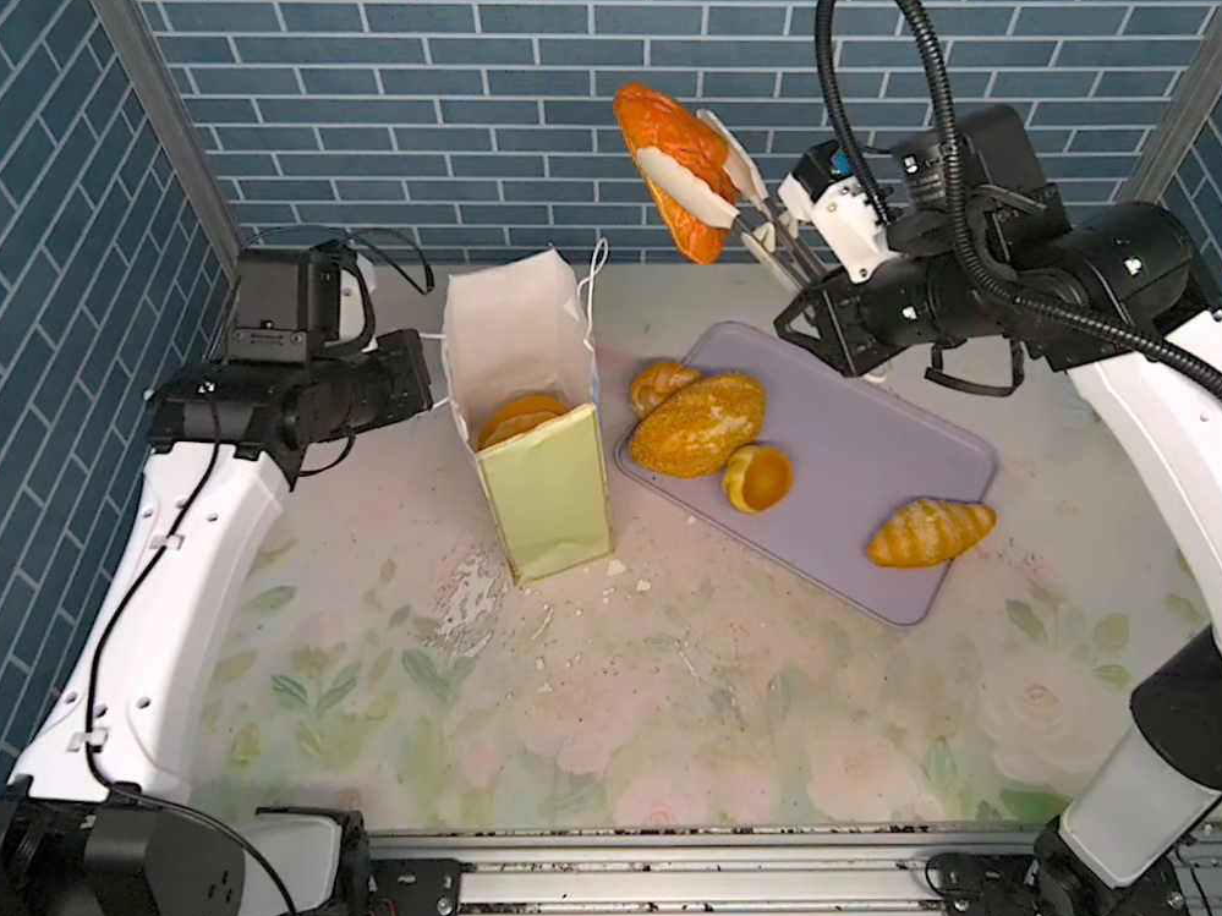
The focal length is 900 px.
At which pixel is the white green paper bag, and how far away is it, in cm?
(520, 328), 93.2 cm
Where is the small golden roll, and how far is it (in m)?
(652, 387), 1.043 m
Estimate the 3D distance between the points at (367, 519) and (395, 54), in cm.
53.1
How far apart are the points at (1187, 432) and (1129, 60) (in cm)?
78.6
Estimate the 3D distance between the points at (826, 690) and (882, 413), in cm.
34.8
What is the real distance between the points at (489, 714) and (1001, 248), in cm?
64.7
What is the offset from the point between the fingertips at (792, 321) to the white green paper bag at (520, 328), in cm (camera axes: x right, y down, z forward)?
-23.9, 0.0, 24.7
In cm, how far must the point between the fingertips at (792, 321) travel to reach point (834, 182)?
13.5
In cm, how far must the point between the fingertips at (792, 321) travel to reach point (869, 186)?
14.0
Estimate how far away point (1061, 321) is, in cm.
43.6
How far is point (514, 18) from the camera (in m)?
1.006
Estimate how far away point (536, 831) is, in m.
0.819
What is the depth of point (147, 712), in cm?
41.3
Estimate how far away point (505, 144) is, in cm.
113.4
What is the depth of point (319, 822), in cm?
63.9
